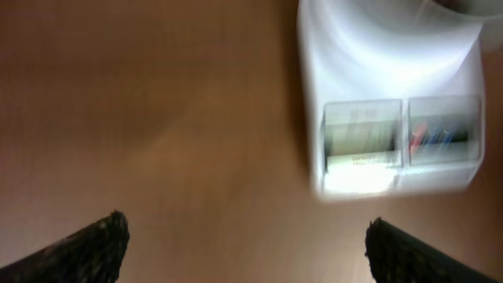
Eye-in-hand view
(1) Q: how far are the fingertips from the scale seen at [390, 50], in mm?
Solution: 174
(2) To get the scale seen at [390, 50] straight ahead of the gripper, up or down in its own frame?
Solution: up
